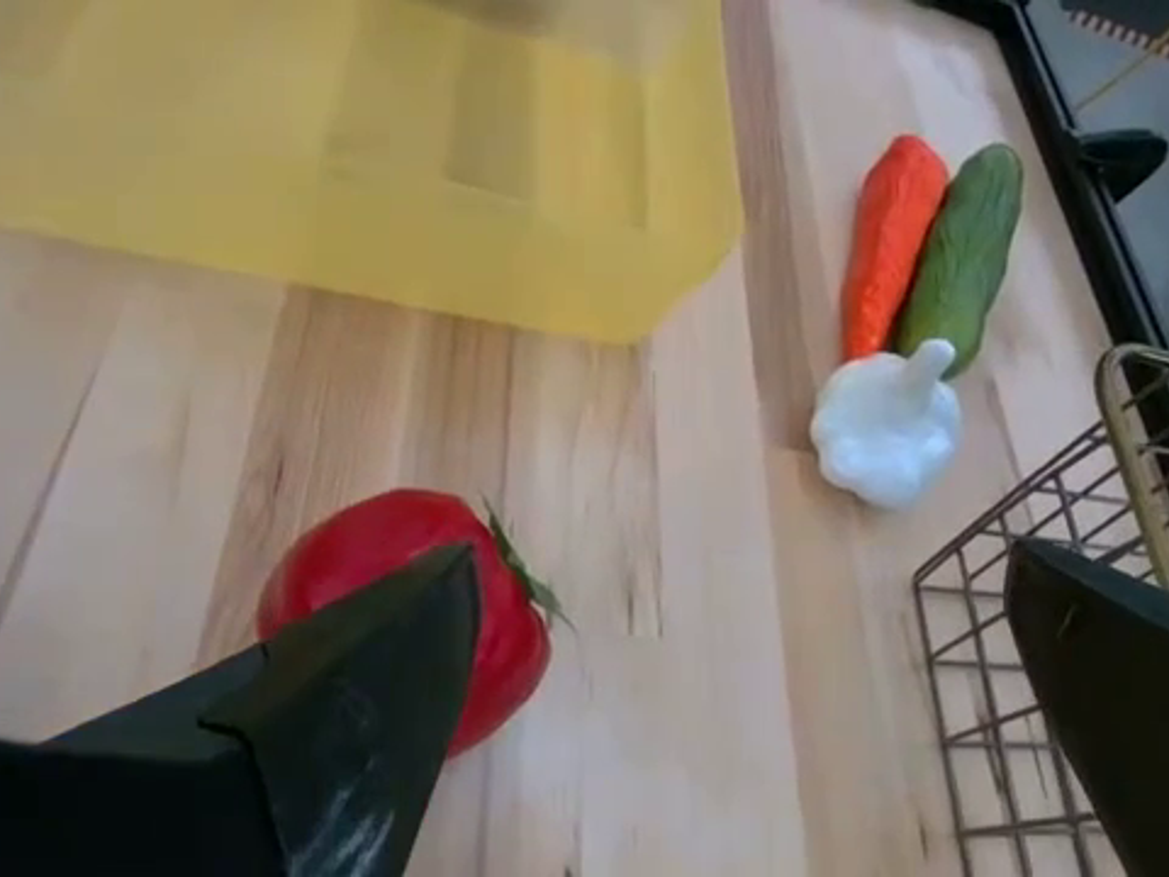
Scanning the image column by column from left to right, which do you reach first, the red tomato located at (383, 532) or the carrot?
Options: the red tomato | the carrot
the red tomato
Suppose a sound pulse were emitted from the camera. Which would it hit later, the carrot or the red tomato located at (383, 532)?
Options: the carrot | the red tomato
the carrot
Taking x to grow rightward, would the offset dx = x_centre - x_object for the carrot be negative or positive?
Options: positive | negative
negative
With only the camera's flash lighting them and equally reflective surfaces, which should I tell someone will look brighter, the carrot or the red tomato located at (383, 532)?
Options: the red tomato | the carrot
the red tomato
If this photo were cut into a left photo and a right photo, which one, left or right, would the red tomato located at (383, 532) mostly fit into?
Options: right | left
left
